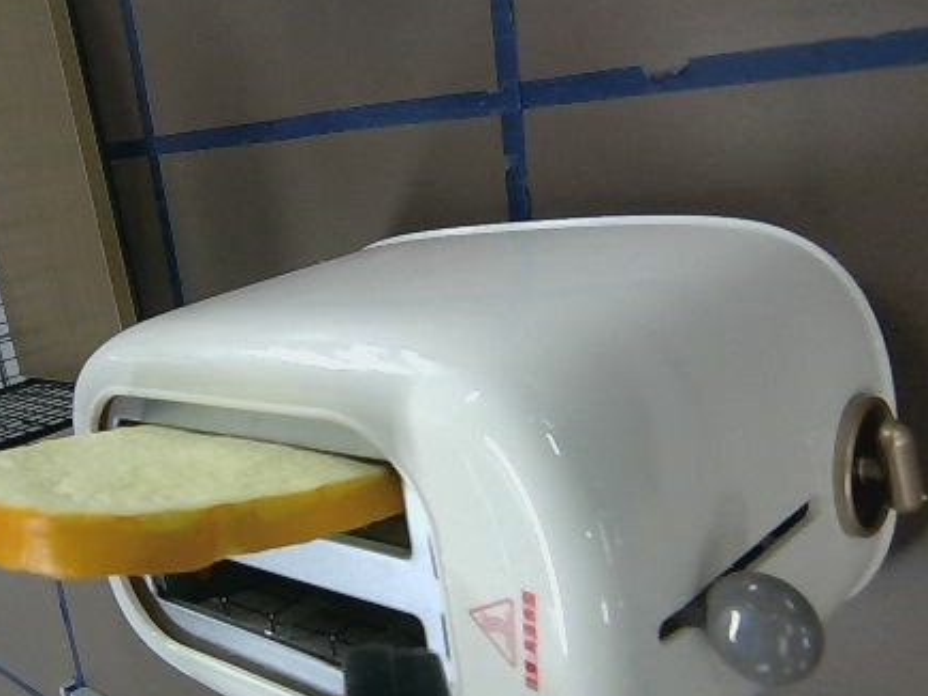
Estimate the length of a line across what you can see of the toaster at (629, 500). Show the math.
Actual span ≈ 25.1 cm
Opposite edges: (127, 616), (909, 436)
Span in the image = √((909 - 127)² + (616 - 436)²) = 802 px
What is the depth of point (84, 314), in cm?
61.5
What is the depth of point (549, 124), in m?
0.36
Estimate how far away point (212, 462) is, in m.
0.25
